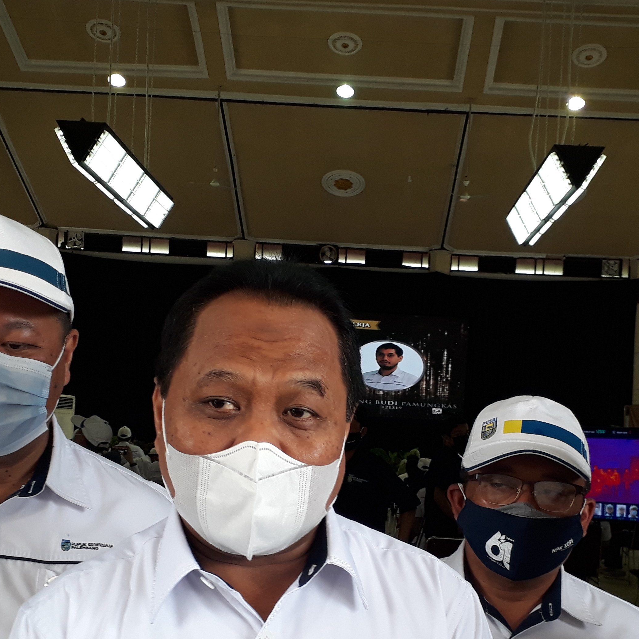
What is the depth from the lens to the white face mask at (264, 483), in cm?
81.9
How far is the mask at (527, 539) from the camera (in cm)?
127.7
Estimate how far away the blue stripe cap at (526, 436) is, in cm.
131.3
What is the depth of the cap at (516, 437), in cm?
131.3
